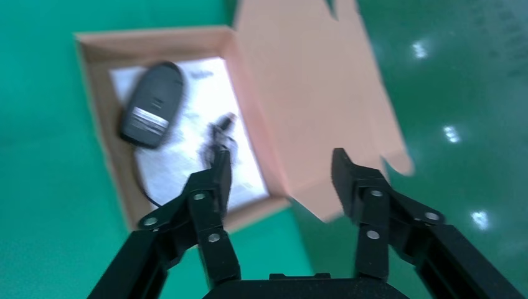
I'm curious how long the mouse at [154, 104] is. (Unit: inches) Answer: It measures roughly 4.4 in.
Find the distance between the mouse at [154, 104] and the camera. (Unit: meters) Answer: Somewhere near 0.323 m.
